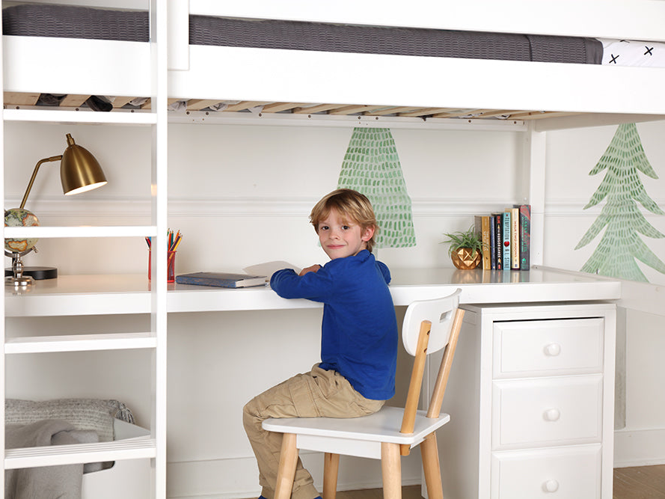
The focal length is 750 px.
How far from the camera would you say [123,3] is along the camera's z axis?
2.70 m

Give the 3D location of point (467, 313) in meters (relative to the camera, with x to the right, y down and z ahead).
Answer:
(0.43, 0.20, 2.37)

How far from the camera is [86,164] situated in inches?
93.4

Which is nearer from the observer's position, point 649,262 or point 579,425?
point 579,425

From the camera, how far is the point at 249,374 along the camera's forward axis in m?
2.77

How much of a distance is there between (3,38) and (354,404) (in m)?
1.24

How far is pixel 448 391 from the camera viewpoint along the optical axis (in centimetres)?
252

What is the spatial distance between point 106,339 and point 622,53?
5.03ft

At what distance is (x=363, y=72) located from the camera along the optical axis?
1820mm

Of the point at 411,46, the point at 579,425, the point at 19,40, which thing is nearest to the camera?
the point at 19,40

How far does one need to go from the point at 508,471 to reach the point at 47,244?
168 centimetres

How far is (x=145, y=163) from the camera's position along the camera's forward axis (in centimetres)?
261

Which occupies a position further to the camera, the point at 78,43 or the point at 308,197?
the point at 308,197

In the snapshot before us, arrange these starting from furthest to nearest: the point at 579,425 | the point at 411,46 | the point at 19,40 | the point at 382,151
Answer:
the point at 382,151 > the point at 579,425 > the point at 411,46 > the point at 19,40

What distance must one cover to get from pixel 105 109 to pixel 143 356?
0.94 meters

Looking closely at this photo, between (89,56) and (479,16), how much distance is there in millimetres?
958

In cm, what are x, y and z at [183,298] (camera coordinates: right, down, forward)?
(-42, 14, 207)

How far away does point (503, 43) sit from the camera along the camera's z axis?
6.35 feet

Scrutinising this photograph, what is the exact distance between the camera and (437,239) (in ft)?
9.61

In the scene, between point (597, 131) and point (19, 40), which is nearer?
point (19, 40)

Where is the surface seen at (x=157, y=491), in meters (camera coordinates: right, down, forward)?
(-0.40, 0.55, 1.68)

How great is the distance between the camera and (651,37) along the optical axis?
2.03 m

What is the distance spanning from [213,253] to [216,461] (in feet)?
2.51
